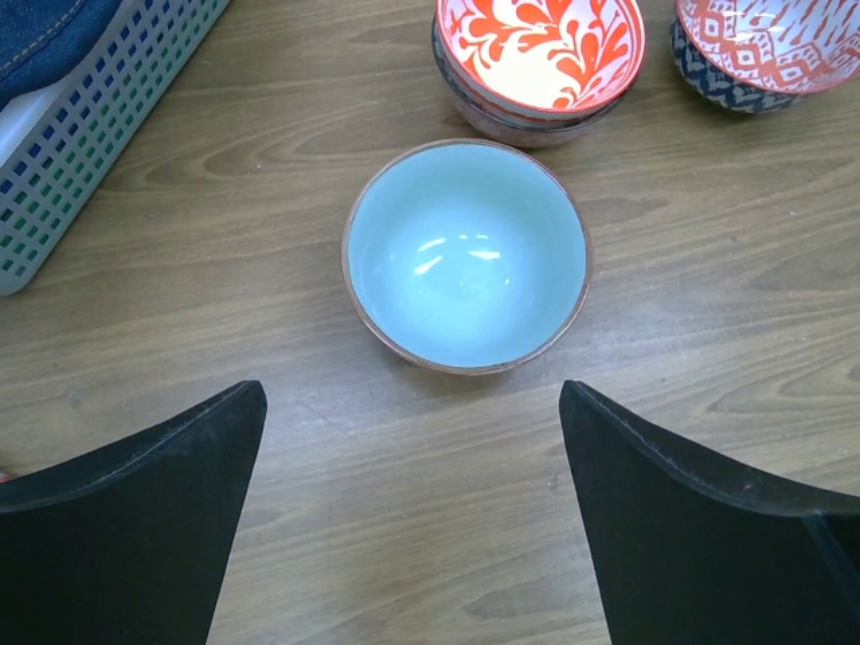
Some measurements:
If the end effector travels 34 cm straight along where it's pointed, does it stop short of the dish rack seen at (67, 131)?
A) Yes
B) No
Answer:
B
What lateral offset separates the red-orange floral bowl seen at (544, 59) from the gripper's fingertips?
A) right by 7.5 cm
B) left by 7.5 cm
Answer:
A
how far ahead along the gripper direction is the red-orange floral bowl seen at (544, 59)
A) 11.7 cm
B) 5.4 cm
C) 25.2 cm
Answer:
C
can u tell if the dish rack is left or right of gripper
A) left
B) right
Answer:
A
